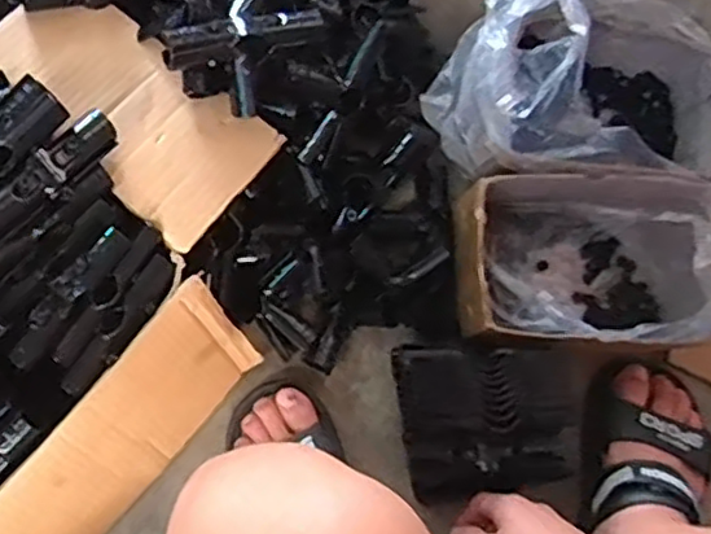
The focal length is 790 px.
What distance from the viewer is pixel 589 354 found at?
2.440 ft

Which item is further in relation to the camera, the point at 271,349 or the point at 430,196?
the point at 430,196

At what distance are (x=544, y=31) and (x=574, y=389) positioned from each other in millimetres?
334

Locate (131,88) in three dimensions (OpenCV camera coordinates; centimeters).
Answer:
(-19.2, -15.3, 65.1)

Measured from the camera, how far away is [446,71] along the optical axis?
2.680 ft

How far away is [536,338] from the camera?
731 mm

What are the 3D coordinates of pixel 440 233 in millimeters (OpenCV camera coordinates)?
(74, -31, 777)

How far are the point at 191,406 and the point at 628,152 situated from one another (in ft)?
1.438

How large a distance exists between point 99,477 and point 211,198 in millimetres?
250

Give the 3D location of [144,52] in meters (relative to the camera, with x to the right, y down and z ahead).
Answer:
(-0.186, -0.189, 0.669)

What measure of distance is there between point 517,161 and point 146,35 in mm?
349

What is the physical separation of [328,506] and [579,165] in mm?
514

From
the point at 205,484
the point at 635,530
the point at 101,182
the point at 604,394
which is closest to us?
the point at 205,484

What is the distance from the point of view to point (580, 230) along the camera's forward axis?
0.805 meters

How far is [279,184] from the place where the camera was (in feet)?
2.387

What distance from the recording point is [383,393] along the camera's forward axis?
0.773 metres

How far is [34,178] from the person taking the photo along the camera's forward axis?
1.866ft

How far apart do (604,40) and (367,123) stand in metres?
0.236

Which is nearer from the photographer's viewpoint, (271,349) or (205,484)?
(205,484)

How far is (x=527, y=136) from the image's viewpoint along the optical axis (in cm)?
72.3

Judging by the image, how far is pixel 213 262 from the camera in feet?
2.167

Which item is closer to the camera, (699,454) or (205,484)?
(205,484)

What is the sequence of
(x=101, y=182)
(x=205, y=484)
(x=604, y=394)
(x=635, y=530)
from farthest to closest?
(x=604, y=394) → (x=635, y=530) → (x=101, y=182) → (x=205, y=484)
